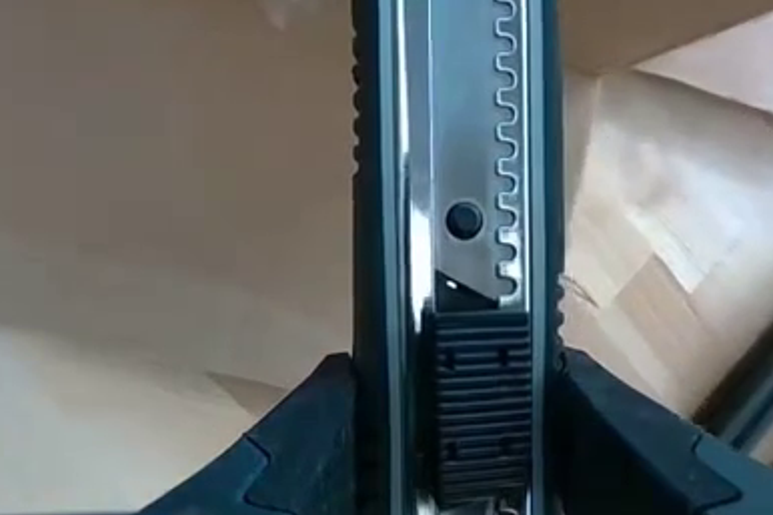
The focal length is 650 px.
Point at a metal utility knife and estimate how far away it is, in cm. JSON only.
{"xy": [457, 251], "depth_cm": 9.3}
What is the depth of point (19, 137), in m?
0.226
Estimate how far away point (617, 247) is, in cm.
29.3
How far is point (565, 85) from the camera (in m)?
0.282
